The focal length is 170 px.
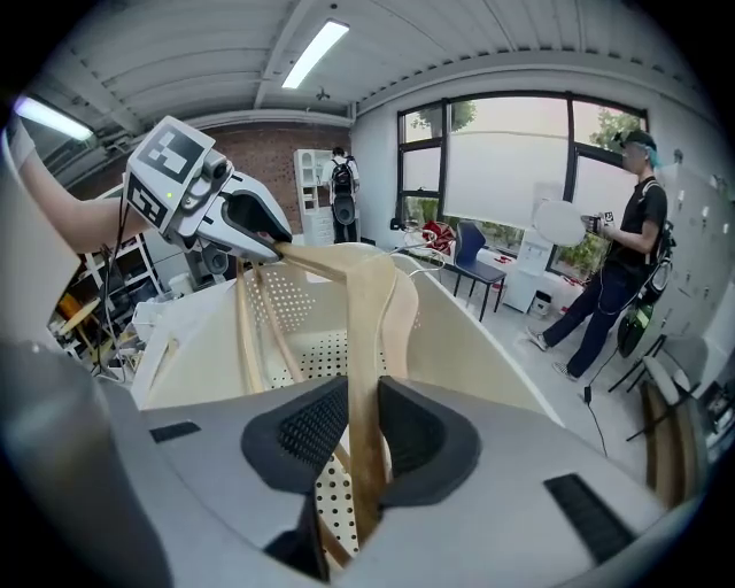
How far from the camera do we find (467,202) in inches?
84.69

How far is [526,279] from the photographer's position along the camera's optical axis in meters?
1.377

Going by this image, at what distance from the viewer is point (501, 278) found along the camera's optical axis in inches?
52.50

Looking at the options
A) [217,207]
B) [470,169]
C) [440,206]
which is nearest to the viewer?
[217,207]

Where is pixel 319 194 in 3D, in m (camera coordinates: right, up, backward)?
(-0.879, 1.878, -3.025)

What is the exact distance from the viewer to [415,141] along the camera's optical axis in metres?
2.296

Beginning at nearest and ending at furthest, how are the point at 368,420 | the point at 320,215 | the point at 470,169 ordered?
1. the point at 368,420
2. the point at 470,169
3. the point at 320,215

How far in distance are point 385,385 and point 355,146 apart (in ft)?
14.117

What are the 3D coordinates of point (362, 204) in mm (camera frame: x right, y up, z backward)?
(-73, 1904, -3548)

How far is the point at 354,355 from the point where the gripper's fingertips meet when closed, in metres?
0.014

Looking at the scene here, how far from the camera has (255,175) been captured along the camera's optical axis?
94.40 inches

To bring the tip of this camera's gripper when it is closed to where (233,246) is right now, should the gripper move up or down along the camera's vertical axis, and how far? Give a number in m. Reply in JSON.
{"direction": "up", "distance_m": 0.102}

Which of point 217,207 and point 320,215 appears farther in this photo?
point 320,215

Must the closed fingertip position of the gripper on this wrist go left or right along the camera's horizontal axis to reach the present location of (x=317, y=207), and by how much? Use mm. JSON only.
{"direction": "left", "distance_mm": 917}

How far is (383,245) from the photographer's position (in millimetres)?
3503

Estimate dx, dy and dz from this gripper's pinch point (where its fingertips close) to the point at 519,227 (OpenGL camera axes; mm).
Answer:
(1991, 885, -1624)

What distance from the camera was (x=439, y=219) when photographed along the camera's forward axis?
8.442ft

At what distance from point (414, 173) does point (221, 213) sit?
332.3 cm

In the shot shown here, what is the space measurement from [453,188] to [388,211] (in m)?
1.238

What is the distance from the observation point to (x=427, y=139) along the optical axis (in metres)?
2.133

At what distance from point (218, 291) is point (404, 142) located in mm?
3469

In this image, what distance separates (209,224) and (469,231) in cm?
180.7

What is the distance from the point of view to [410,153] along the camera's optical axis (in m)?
2.493

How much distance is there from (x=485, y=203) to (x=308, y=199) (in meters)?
2.928

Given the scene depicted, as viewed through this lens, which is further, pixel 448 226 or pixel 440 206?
pixel 440 206

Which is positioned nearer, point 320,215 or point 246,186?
point 246,186

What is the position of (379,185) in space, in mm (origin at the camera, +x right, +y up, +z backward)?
(265, 2045, -3011)
